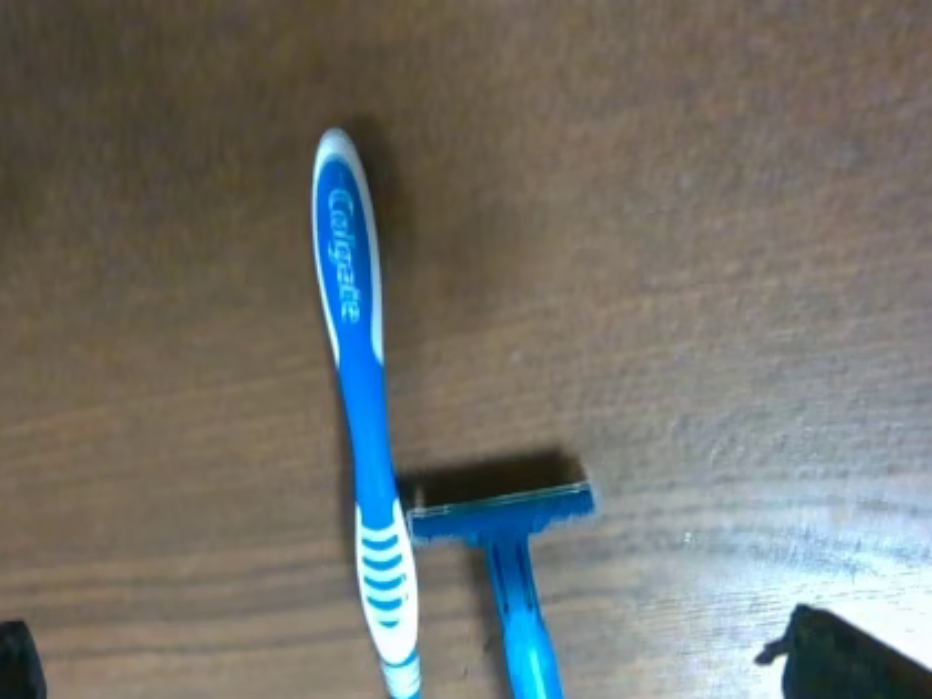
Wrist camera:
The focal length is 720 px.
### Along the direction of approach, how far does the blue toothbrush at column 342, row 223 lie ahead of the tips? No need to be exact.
0.08 meters

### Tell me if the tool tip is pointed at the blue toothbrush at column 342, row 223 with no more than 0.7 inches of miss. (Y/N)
N

